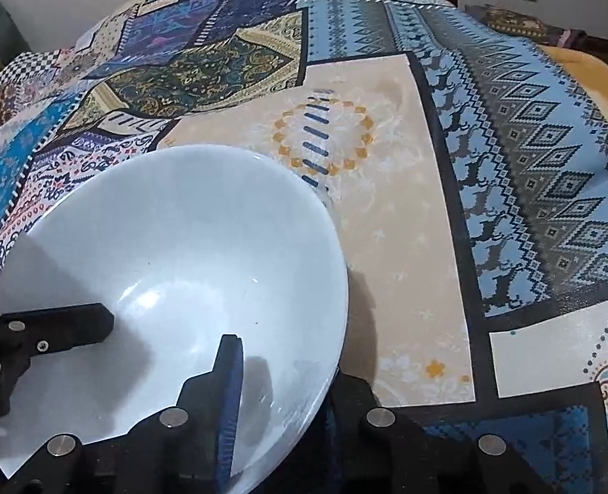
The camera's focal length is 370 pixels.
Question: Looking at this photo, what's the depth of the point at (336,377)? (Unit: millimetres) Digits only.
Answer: 94

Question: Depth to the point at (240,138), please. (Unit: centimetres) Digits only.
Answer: 20.1

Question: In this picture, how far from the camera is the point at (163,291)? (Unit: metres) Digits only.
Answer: 0.155

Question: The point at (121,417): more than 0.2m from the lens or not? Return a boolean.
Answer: false

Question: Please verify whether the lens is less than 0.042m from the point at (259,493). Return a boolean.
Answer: false

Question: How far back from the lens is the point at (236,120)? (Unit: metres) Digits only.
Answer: 0.214

